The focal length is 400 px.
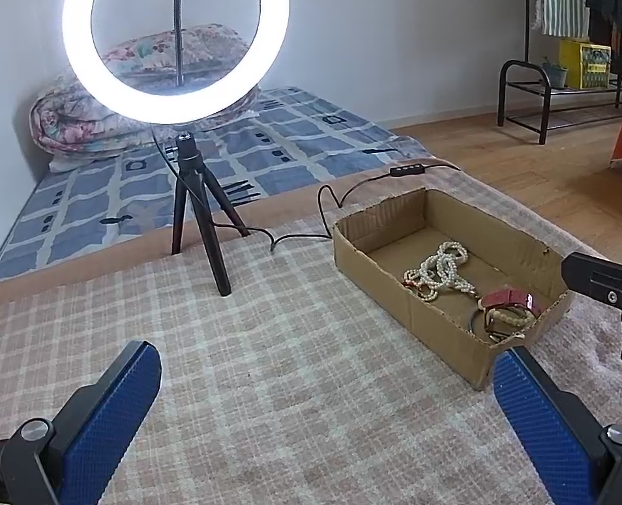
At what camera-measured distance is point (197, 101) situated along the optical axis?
0.428 m

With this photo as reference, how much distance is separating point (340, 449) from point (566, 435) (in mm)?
272

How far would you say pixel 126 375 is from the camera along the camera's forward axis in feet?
0.305

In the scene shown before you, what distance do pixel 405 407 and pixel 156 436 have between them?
0.231 metres

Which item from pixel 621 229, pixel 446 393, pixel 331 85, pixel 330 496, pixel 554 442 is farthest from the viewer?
pixel 331 85

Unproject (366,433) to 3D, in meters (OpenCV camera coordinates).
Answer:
(0.046, 0.156, 0.317)

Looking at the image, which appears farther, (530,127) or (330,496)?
(530,127)

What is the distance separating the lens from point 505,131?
72.90 inches

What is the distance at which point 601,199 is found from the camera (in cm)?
122.0

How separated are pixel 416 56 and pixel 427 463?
1973mm

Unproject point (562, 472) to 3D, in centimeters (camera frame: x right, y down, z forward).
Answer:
(5.5, 5.0, 6.6)

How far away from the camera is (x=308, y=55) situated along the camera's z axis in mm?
1642

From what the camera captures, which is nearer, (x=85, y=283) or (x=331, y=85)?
(x=85, y=283)

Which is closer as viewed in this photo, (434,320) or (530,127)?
(434,320)

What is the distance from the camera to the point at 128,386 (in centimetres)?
9.3

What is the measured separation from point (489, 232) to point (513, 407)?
1.367 ft

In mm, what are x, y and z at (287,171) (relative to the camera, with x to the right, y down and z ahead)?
(-51, -172, 838)

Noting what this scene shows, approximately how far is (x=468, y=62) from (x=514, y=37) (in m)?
0.420

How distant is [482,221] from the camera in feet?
1.570

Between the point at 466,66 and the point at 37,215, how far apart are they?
6.949ft

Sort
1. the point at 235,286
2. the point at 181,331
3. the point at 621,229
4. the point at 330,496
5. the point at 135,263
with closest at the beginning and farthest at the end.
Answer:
the point at 330,496
the point at 181,331
the point at 235,286
the point at 135,263
the point at 621,229

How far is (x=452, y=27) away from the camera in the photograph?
1785mm

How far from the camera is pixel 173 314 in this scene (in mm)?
472
